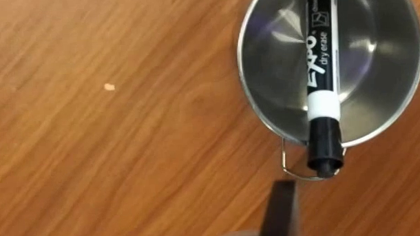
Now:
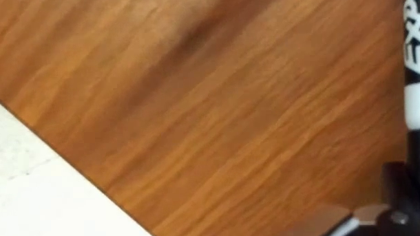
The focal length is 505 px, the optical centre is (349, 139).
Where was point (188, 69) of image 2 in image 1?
out of view
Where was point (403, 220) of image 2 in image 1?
on the gripper
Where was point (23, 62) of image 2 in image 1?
out of view
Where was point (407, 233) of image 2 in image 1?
on the gripper
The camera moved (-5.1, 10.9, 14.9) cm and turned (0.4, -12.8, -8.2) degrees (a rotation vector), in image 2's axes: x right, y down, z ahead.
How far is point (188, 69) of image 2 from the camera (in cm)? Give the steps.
Same point in image 1: out of view, so can't triangulate
Estimated depth: about 20.1 cm
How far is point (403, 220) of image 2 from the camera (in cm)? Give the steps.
Same point in image 1: it moves with the camera, so can't triangulate
Estimated depth: about 12.8 cm
